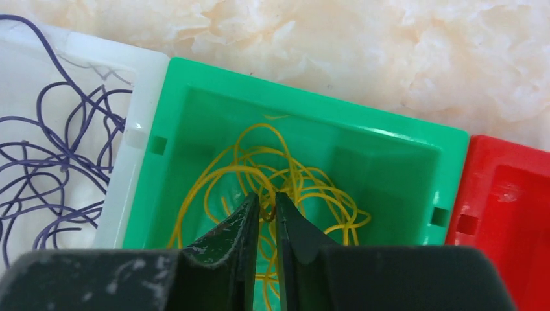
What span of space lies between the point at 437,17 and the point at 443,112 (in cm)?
6.3

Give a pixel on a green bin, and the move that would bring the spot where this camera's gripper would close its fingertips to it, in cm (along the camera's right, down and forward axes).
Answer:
[415,139], offset (5.8, -2.7, -4.1)

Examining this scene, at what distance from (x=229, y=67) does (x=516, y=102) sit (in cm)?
19.2

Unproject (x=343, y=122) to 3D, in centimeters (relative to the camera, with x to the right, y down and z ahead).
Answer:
(2.6, -1.3, 10.8)

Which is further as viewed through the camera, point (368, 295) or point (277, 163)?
point (277, 163)

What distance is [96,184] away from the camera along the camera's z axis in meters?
0.180

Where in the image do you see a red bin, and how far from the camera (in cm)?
(512, 194), 18.1 cm

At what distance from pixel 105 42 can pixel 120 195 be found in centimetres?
6.1

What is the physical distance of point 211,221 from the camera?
0.179 metres

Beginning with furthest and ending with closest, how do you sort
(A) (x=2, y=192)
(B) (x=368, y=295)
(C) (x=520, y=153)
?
(A) (x=2, y=192), (C) (x=520, y=153), (B) (x=368, y=295)

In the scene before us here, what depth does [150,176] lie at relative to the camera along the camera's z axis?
0.353 ft

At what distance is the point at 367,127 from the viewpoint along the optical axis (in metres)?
0.108

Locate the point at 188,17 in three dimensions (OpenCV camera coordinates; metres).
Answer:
(-0.058, -0.094, 0.186)

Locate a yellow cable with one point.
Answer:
[311, 188]

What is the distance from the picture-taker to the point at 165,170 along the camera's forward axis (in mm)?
108

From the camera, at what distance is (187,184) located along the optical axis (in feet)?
0.424

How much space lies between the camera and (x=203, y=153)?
141 millimetres

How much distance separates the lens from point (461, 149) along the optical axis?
107 mm

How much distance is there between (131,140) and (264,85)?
5.6 cm

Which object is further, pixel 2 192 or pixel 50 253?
pixel 2 192
